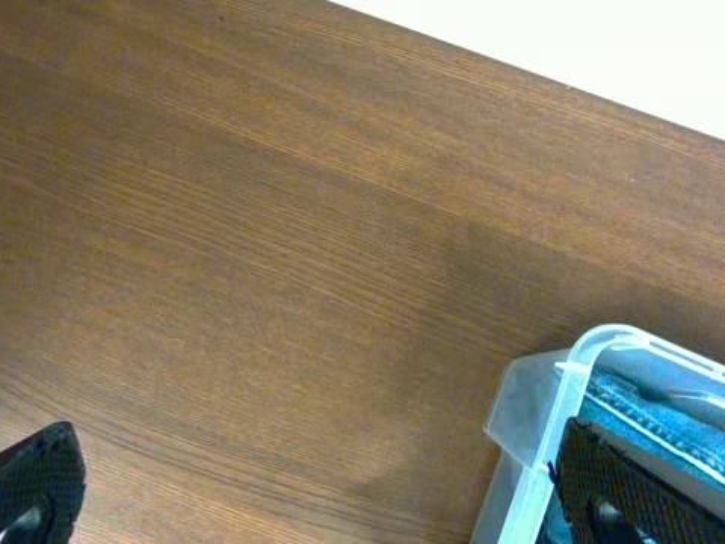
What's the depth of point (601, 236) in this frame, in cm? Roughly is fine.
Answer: 44 cm
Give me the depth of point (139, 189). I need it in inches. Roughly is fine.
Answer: 16 in
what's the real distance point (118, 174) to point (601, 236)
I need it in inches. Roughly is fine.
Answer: 16 in
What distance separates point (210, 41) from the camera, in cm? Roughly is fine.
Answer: 43 cm
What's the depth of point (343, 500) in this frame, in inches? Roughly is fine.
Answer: 15 in
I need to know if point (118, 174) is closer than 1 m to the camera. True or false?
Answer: true
